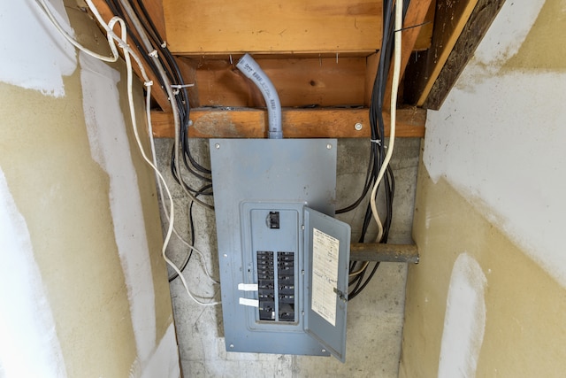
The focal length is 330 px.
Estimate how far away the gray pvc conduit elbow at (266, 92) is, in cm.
102.5
